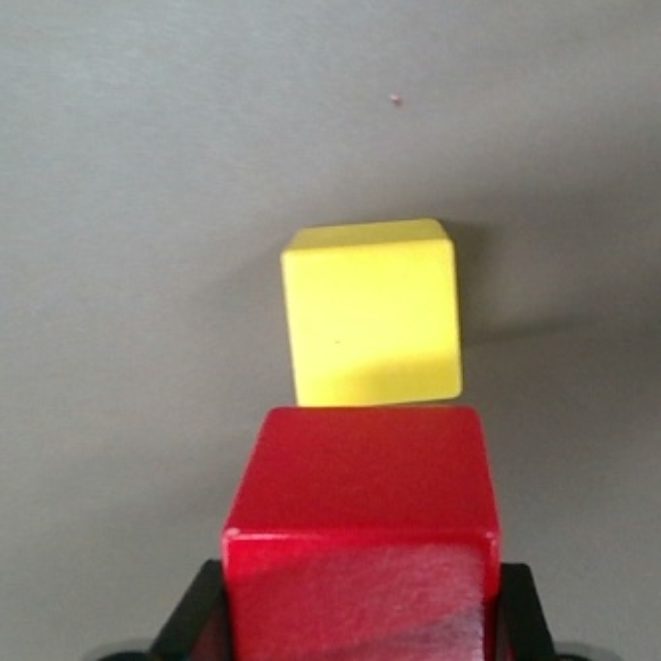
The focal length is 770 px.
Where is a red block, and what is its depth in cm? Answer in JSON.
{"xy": [360, 540], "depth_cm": 14.0}
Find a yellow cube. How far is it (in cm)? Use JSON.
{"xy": [370, 288], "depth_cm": 23.0}
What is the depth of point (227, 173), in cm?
26.5
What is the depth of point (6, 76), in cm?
25.2
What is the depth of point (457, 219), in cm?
27.4
